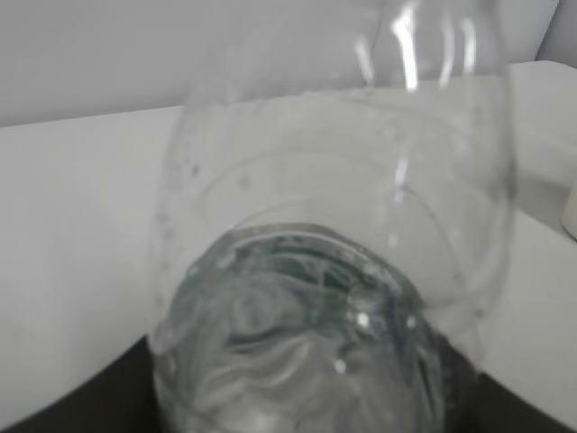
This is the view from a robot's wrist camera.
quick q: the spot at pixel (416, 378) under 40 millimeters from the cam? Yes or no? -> no
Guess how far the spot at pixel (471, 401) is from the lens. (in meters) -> 0.074 meters
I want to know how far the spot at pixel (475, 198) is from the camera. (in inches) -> 12.2 inches
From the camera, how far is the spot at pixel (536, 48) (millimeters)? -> 737 millimeters
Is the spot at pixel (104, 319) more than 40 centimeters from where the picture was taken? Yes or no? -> no
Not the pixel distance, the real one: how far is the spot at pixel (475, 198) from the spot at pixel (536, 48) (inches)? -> 22.3 inches
